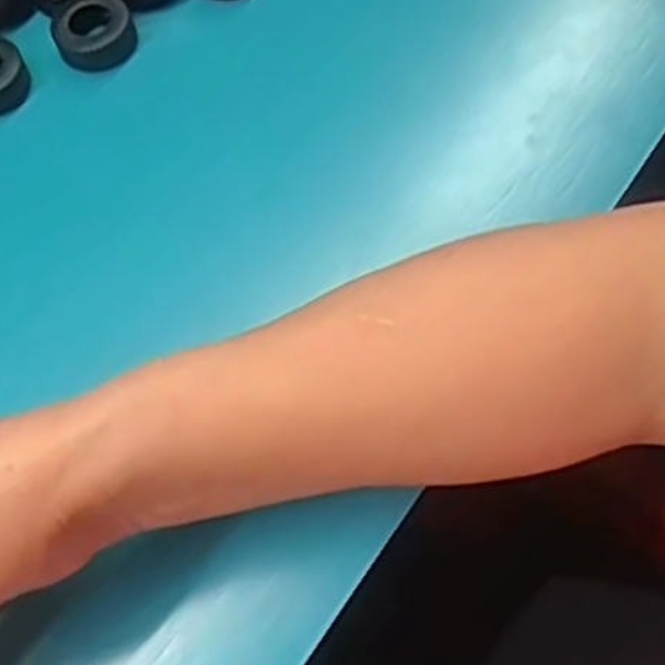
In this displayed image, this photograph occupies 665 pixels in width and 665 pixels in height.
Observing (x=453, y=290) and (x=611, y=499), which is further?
(x=611, y=499)

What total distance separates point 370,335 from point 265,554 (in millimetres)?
99

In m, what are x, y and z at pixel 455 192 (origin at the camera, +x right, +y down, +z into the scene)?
(0.056, -0.064, 0.434)

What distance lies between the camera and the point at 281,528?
349 mm

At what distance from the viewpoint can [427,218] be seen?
1.421 feet

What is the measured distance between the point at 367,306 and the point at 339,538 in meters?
0.092

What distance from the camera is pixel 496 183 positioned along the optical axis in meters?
0.428

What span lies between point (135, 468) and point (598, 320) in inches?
5.90

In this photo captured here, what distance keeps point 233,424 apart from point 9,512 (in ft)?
0.233

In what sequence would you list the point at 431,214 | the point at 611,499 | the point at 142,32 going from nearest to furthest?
the point at 431,214 < the point at 142,32 < the point at 611,499

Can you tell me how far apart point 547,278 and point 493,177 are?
14.4cm

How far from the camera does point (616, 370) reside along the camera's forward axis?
11.86 inches

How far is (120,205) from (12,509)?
21.8 centimetres

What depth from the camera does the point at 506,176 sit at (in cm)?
42.7

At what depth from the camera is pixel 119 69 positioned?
48.1 cm

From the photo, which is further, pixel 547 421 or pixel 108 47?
pixel 108 47

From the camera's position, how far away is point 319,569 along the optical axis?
343 mm

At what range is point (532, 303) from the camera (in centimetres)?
29.7

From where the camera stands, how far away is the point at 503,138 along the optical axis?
1.453ft

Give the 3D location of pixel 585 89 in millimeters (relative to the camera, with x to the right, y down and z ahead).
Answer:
(115, -110, 436)

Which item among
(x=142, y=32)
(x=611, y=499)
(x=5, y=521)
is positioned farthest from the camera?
(x=611, y=499)

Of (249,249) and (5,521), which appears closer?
(5,521)

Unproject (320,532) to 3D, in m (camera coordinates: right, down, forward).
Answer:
(-0.004, 0.074, 0.345)
